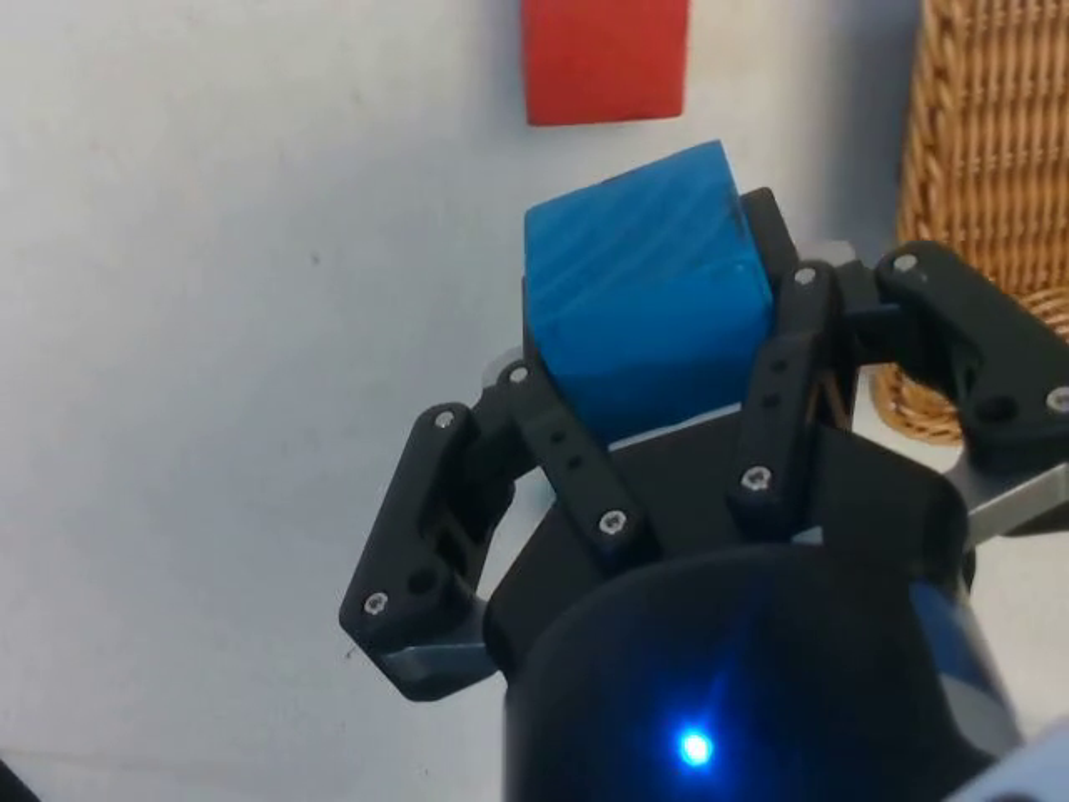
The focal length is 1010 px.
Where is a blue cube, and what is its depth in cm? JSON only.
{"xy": [647, 286], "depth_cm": 17.2}
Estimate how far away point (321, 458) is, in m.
0.47
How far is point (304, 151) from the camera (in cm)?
37.6
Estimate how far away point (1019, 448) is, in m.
0.14
